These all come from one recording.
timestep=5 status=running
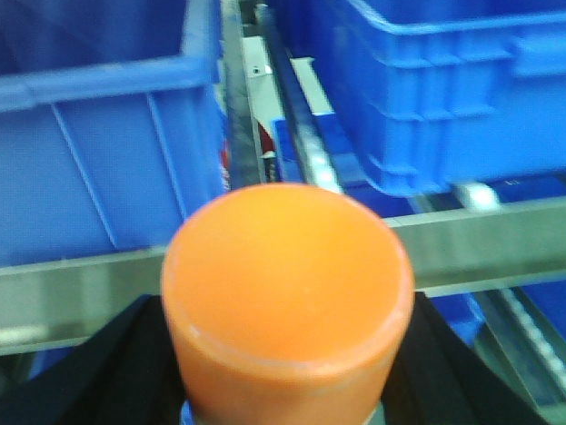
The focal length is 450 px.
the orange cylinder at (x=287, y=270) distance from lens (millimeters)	83
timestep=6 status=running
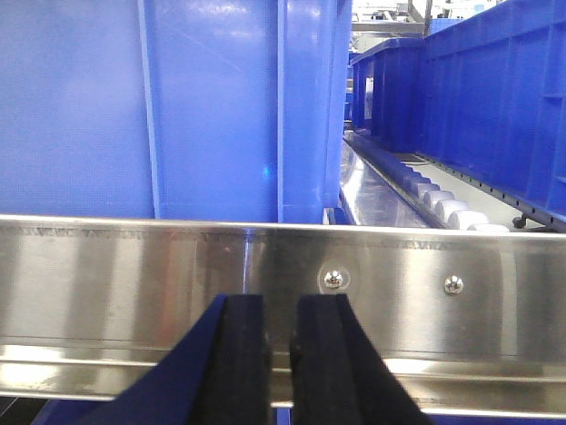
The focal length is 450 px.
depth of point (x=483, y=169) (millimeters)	408
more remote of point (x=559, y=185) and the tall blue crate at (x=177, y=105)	point (x=559, y=185)
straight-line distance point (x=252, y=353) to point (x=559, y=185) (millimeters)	267
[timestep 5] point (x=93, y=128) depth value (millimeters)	310
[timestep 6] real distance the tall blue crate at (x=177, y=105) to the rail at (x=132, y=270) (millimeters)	86
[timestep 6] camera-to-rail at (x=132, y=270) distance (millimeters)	223
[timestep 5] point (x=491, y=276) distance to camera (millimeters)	432
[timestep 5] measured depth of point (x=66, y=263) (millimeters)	372
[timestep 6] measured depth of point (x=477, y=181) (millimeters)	421
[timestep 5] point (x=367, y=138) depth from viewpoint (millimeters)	455
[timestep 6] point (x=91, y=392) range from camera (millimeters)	231
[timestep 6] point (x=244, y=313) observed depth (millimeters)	100
